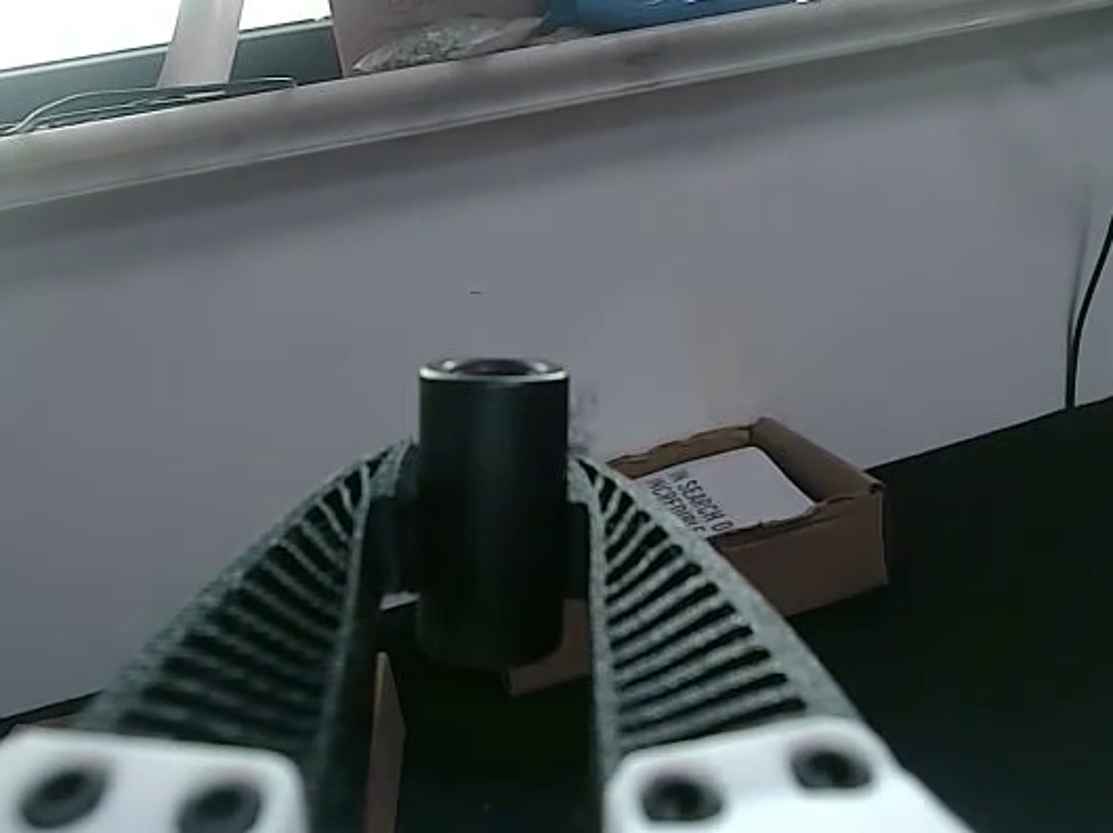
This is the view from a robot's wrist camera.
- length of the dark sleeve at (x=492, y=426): 41 mm
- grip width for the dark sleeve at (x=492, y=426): 22 mm
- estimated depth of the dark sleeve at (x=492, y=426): 122 mm
